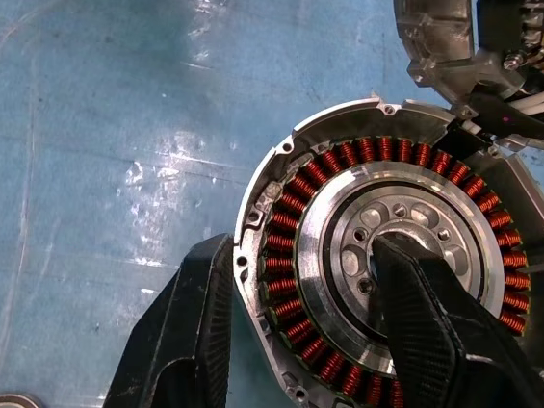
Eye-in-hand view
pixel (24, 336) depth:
100 mm
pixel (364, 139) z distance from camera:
115 mm
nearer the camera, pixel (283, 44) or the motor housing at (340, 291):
the motor housing at (340, 291)
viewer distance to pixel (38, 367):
99 mm
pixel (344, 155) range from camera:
113 mm
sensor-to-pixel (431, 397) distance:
67 mm
